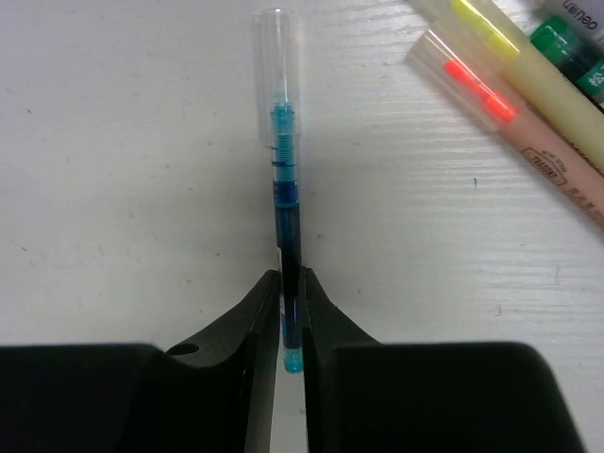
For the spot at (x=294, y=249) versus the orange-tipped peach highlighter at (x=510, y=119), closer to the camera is the orange-tipped peach highlighter at (x=510, y=119).
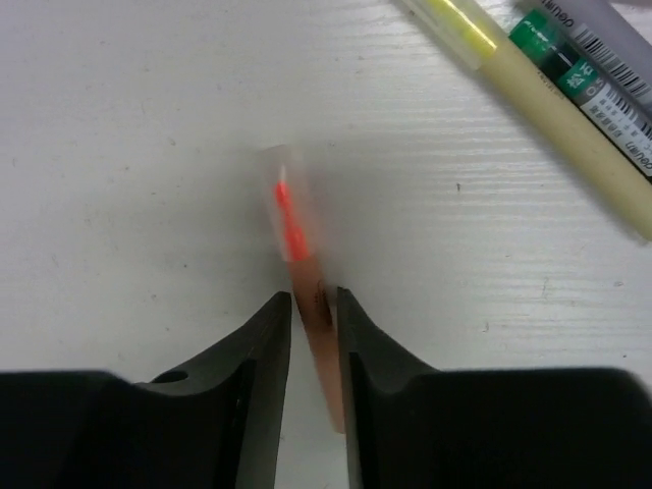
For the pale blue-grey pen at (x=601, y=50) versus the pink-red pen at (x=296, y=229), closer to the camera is the pale blue-grey pen.
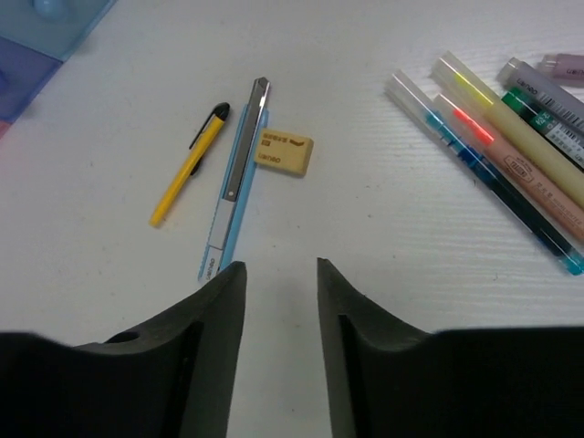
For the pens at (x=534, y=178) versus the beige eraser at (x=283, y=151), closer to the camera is the pens.
